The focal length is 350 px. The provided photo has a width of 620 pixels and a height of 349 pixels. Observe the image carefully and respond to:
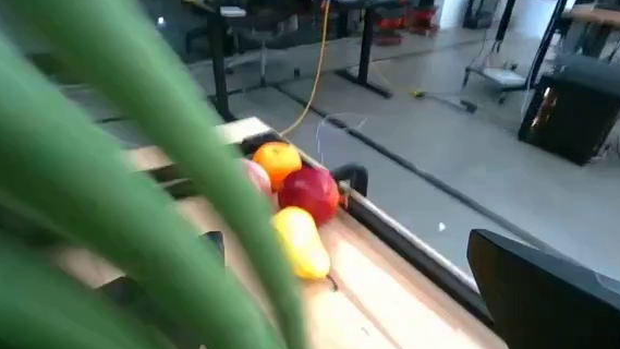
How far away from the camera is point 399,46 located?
4499 mm

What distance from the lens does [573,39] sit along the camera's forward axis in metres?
2.78

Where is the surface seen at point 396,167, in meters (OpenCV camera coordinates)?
(0.547, -0.044, 2.236)

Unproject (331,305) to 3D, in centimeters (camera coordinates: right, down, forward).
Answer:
(2.4, 14.5, 38.6)

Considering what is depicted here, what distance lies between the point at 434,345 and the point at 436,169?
6.582ft

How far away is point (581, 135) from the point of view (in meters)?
2.31

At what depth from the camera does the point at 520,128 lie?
274.8 centimetres

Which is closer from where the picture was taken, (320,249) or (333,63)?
(320,249)

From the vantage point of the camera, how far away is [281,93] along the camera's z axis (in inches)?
124.10

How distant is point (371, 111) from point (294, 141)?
80.8cm

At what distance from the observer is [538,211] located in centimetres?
191.9

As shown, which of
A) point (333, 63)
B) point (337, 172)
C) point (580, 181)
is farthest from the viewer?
point (333, 63)

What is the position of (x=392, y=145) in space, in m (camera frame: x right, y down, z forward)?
(0.577, -0.200, 2.457)

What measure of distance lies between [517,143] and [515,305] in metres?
2.88

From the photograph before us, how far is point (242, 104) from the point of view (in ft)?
9.66

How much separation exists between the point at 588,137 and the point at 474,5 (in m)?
3.47

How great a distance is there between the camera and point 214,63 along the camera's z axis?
2538 millimetres

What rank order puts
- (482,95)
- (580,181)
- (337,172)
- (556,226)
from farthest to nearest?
1. (482,95)
2. (580,181)
3. (556,226)
4. (337,172)

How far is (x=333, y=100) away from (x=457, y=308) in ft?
9.11

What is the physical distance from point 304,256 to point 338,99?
9.168 feet

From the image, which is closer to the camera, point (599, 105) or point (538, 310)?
point (538, 310)

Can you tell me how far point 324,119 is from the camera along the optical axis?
276.3cm

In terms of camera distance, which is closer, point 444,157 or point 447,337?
point 447,337
